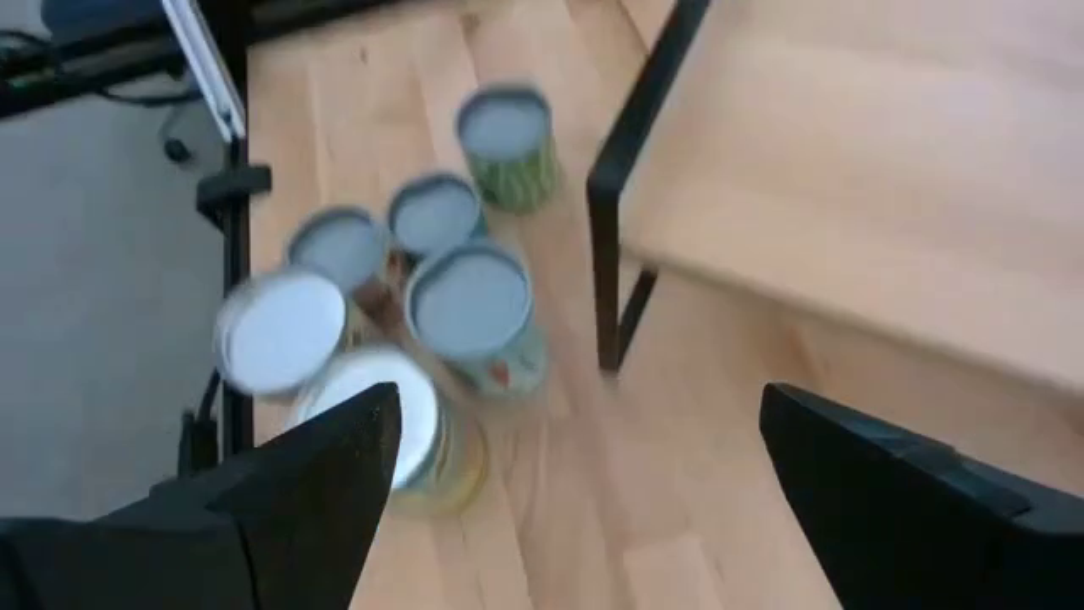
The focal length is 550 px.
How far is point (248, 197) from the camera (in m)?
0.429
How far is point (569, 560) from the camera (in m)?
0.293
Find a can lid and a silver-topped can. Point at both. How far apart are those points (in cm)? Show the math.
Can lid: at (280, 322), depth ~ 26.8 cm
Silver-topped can: at (505, 117), depth ~ 36.2 cm
Difference in the image plane ~ 16.9 cm
Depth difference = 36.2 - 26.8 = 9.4 cm
Total distance = sqrt(difference in the image plane**2 + depth difference**2) = sqrt(16.9**2 + 9.4**2) = 19.3 cm
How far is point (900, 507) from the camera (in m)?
0.073
